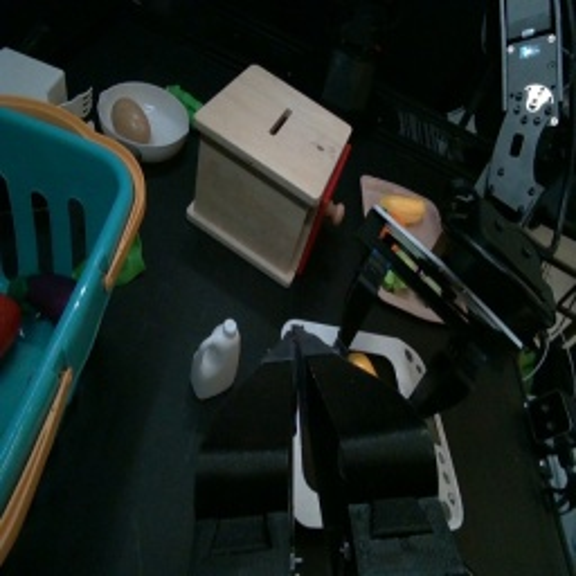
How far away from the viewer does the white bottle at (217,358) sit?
31.7 centimeters

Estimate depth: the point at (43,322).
33.2 centimeters

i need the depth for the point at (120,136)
47.3 centimeters

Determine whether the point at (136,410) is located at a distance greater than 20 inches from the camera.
no

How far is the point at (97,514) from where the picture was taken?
27.9 centimeters

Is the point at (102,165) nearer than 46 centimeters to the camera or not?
yes

